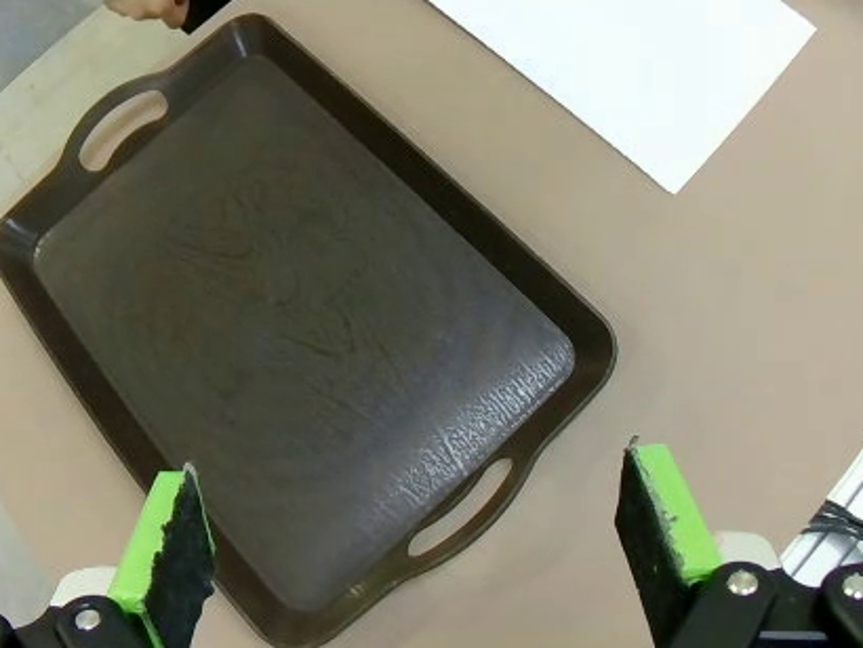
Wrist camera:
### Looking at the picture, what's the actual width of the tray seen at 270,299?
~29.1 centimetres.

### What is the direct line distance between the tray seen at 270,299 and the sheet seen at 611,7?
~35.1 centimetres.

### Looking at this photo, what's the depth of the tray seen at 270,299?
~52.2 centimetres.

